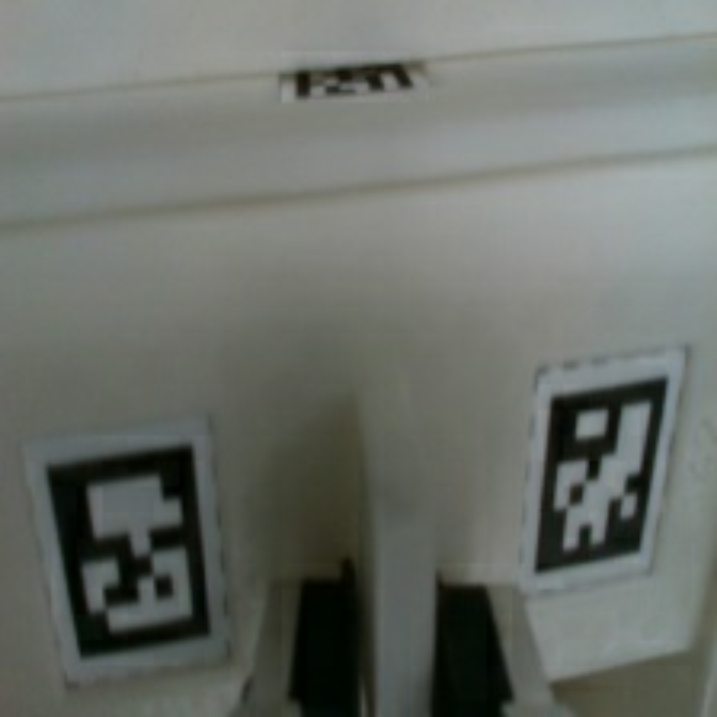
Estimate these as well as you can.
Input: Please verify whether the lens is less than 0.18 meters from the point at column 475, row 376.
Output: yes
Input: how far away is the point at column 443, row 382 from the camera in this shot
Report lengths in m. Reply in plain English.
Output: It's about 0.078 meters away.
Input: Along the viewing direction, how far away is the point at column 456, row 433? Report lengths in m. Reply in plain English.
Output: Its depth is about 0.080 meters.
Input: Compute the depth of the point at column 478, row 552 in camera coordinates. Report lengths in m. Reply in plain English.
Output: The depth is 0.085 meters.
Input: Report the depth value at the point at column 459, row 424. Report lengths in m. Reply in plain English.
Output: The camera is 0.080 meters from the point at column 459, row 424.
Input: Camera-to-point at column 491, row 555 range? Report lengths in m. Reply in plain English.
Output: 0.086 meters or so.
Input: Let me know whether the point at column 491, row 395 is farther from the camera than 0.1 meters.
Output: no
